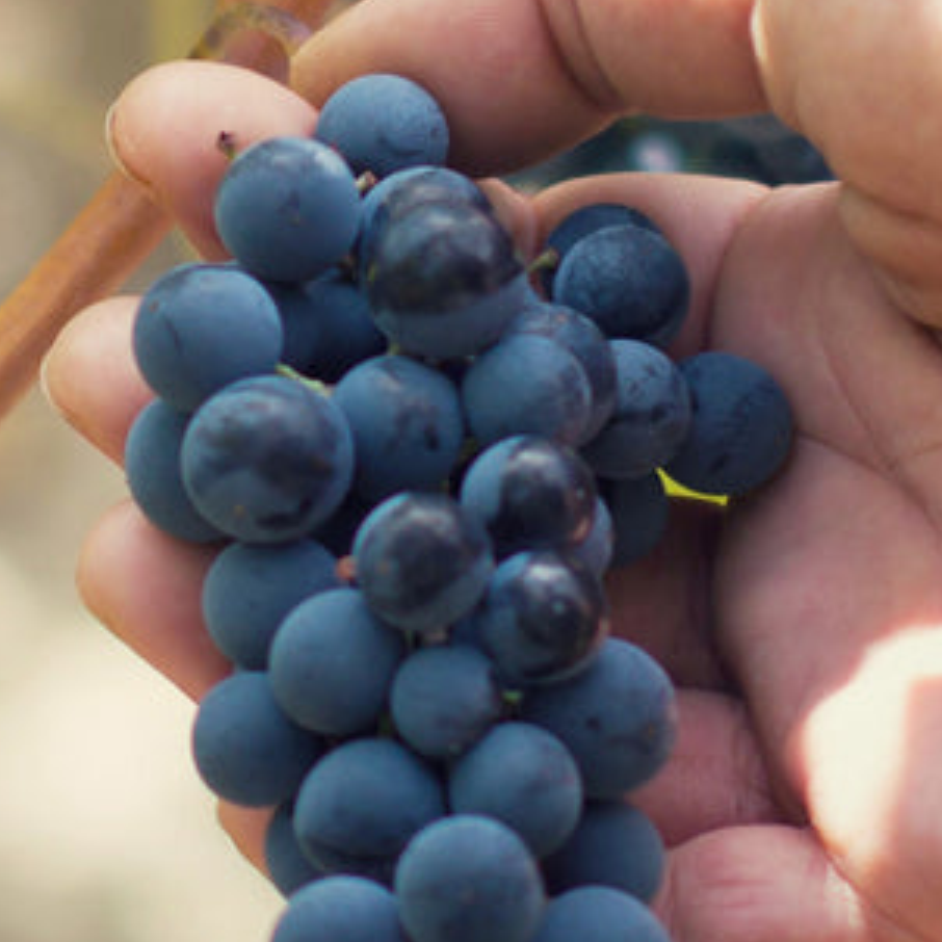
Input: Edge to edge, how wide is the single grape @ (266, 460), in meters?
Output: 0.015 m
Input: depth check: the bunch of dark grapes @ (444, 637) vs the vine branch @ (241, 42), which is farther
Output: the vine branch
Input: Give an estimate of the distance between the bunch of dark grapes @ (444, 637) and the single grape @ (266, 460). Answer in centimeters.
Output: 2.3 cm
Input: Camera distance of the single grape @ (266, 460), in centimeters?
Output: 31.7 cm
